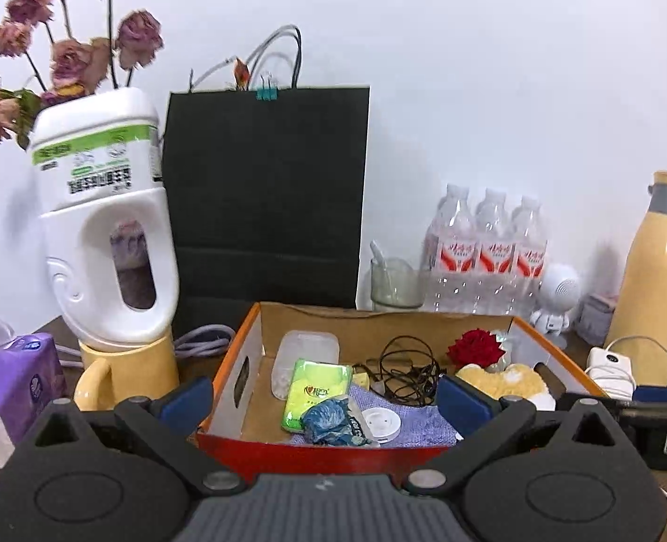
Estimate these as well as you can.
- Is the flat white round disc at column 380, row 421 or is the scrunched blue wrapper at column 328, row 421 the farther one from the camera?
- the flat white round disc
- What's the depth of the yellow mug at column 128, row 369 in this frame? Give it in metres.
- 0.252 metres
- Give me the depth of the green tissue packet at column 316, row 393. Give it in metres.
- 0.282 metres
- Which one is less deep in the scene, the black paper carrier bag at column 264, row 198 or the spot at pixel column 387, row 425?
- the spot at pixel column 387, row 425
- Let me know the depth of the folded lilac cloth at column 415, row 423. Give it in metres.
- 0.282 metres
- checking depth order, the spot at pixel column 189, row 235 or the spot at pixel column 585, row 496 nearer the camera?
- the spot at pixel column 585, row 496
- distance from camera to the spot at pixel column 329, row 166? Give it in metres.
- 0.383 metres
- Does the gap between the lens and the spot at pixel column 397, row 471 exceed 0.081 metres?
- yes
